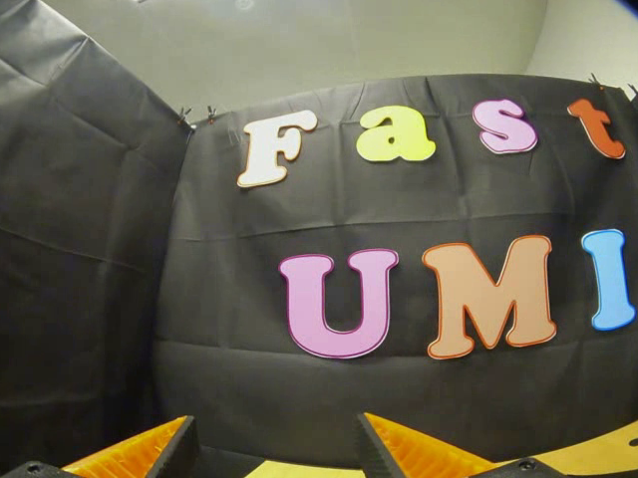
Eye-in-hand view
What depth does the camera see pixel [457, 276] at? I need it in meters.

The depth is 0.680 m.

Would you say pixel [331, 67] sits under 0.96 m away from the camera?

no

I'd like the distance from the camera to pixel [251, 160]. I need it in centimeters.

Maybe 101.0 cm.

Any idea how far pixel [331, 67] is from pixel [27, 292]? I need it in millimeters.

roughly 1743 mm

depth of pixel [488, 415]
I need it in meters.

0.537 m or so.

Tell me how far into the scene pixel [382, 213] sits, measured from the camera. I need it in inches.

Looks like 31.6 in.

